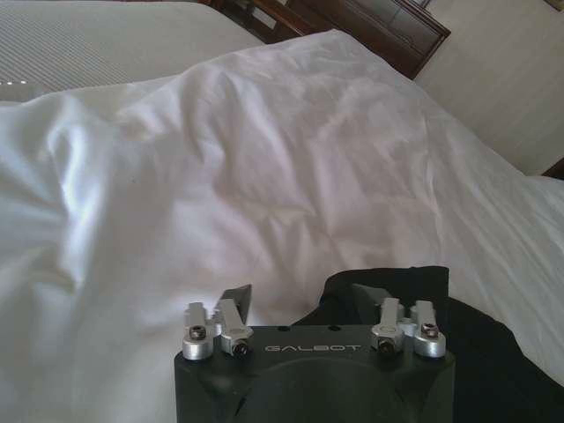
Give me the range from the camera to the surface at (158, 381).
The surface at (158, 381) sits about 17.6 cm away.
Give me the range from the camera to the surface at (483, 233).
The surface at (483, 233) sits about 57.5 cm away.
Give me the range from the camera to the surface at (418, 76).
The surface at (418, 76) sits about 303.6 cm away.
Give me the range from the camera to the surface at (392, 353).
The surface at (392, 353) sits about 12.6 cm away.
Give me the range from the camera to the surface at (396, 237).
The surface at (396, 237) sits about 39.9 cm away.
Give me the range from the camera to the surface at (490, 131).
The surface at (490, 131) sits about 311.1 cm away.
